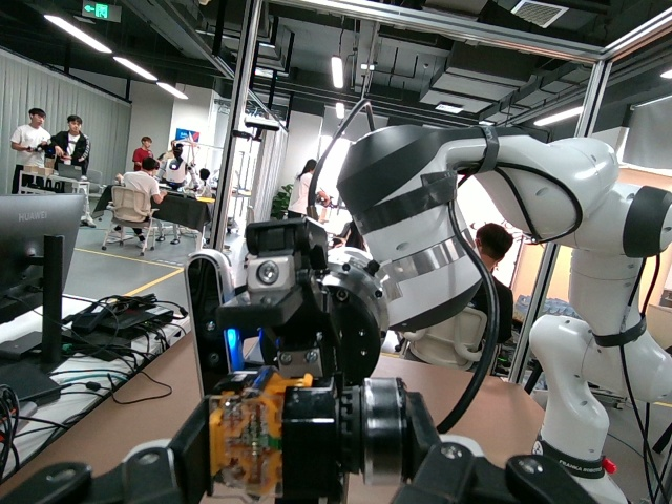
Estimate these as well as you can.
1. Determine whether the spot at pixel 3,215 or the spot at pixel 279,334 is closer to the camera. Reply in plain English.
The spot at pixel 279,334, I think.
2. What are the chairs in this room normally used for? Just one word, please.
Sitting
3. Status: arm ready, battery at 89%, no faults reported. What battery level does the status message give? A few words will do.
Battery at 89%
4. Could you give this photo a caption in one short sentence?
A white robot arm stands over a brown table in a busy lab while people gather in the background.
5. I need the actual distance from the spot at pixel 396,139 to the spot seen at 244,444, not the on-screen one. Round it. Reply in plain English.
Estimated: 0.33 metres.
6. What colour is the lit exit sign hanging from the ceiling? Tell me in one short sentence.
The lit exit sign is green.
